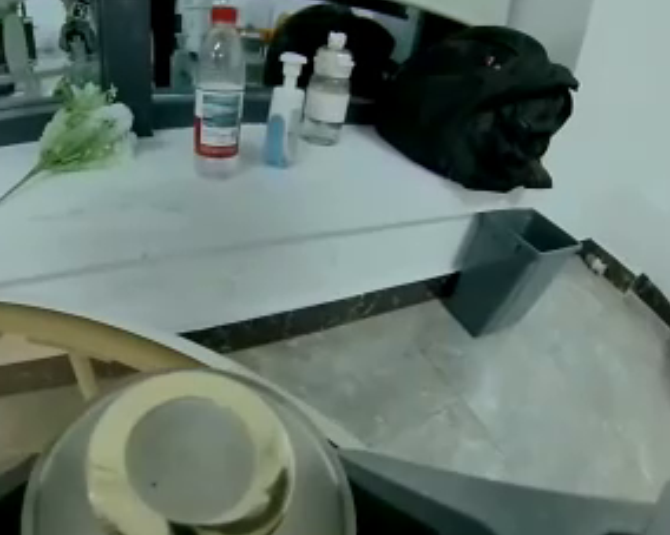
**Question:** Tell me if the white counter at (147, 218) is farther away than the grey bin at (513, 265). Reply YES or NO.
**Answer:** NO.

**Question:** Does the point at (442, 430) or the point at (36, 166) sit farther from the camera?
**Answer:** The point at (442, 430).

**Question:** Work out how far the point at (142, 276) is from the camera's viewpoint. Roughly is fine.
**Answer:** 48 cm.

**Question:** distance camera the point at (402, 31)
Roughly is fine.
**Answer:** 85 cm.

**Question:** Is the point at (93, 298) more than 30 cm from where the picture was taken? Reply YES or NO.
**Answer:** YES.

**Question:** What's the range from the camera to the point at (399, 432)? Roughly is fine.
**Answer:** 71 cm.

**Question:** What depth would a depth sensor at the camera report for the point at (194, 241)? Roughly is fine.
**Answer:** 49 cm.

